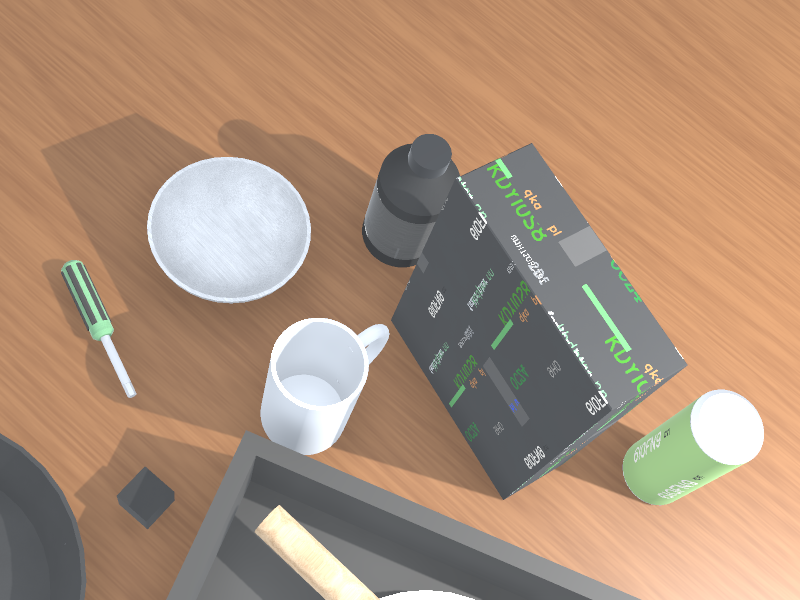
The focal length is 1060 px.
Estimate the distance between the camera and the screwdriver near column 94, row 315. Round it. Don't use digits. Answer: Seventy-nine centimetres.
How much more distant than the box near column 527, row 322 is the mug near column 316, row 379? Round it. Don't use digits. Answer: Seventeen centimetres.
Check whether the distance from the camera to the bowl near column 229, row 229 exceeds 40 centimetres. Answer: Yes.
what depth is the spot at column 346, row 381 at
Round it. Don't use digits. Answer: Seventy-eight centimetres.
